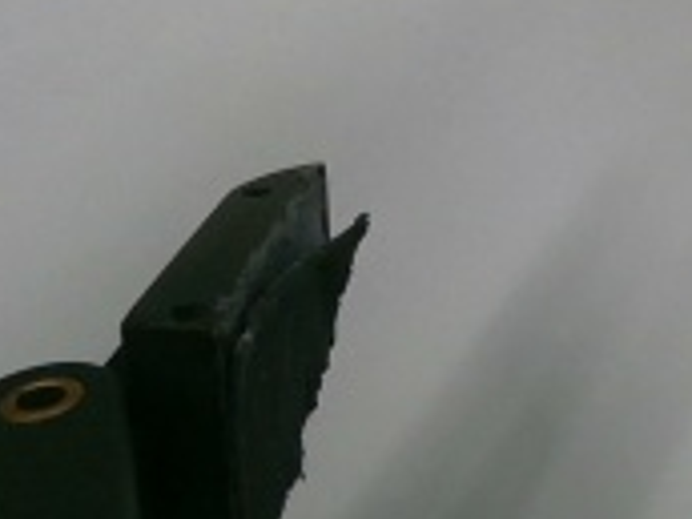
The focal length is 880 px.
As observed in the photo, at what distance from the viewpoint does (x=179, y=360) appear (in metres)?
0.074

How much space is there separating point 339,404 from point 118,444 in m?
0.103

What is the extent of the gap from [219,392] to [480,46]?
151 mm

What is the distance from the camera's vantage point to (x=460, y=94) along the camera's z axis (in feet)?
0.652

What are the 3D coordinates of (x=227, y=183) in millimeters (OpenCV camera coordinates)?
(-24, -16, 190)

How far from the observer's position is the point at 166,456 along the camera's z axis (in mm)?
76

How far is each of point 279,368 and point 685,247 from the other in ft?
0.413

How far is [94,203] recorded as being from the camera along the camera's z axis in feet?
0.619

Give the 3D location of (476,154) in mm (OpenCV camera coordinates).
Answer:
(29, -23, 192)

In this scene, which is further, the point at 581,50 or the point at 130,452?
the point at 581,50

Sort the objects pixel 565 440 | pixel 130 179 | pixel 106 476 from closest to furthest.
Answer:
1. pixel 106 476
2. pixel 565 440
3. pixel 130 179

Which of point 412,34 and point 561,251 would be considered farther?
point 412,34

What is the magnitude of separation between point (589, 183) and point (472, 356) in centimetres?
4.9

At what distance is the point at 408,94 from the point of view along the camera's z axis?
199 millimetres

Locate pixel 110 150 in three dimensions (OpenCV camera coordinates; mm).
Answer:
(-48, -23, 194)

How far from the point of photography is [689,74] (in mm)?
201

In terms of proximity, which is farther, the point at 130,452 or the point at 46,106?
the point at 46,106

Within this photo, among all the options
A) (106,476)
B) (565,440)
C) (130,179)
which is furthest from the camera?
(130,179)

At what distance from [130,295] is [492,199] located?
7.5 centimetres

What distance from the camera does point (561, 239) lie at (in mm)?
182

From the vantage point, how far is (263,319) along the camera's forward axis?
79mm

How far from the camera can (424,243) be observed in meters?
0.183
